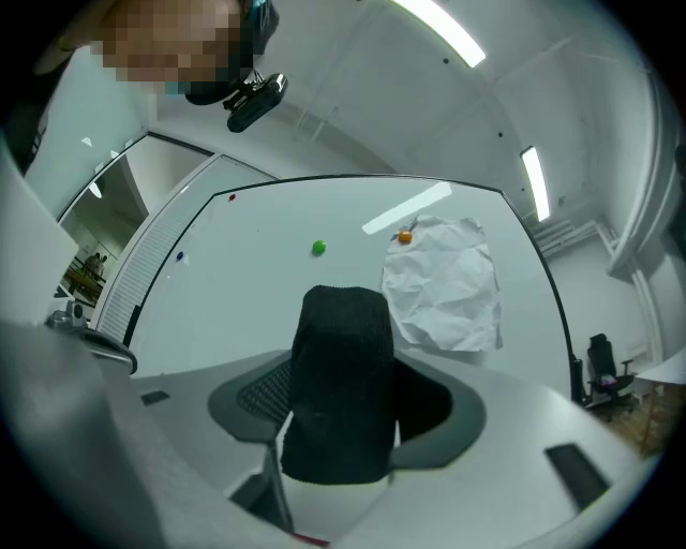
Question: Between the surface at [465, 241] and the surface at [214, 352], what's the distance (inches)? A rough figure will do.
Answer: 22 in

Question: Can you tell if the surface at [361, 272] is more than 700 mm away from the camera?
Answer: nope

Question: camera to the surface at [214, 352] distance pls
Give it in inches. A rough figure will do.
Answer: 10 in

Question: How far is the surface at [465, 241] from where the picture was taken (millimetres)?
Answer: 297 mm

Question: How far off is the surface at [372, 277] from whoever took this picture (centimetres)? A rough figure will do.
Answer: 30 cm

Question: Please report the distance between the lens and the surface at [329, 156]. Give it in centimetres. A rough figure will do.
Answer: 168 cm

